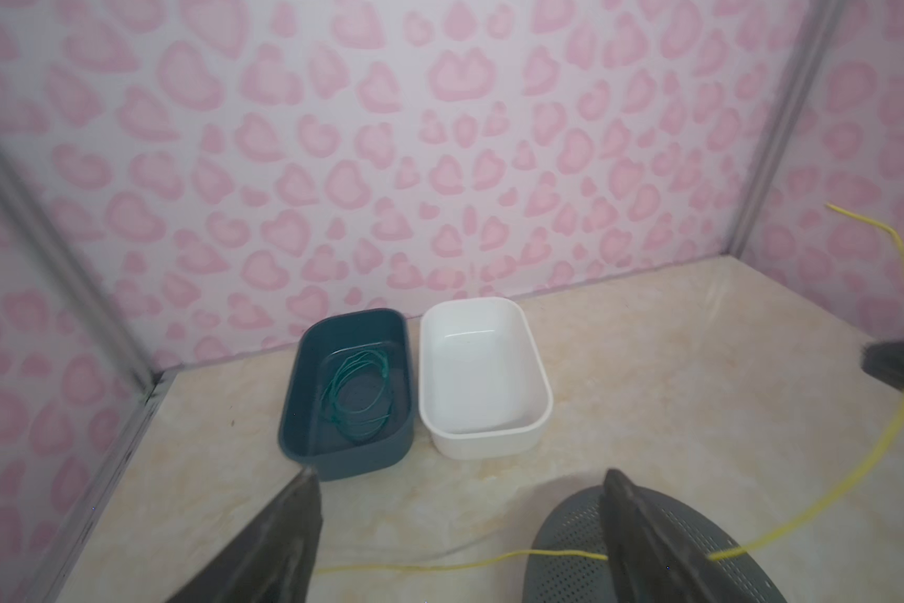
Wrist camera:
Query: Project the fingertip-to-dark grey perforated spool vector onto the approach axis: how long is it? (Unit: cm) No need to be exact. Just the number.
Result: 9
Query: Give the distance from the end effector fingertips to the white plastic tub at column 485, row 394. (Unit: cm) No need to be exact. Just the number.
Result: 43
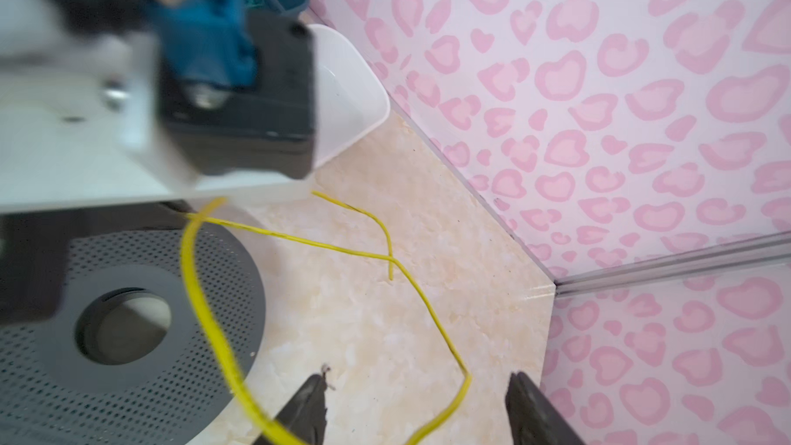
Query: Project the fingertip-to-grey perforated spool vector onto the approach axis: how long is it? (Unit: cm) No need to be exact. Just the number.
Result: 7
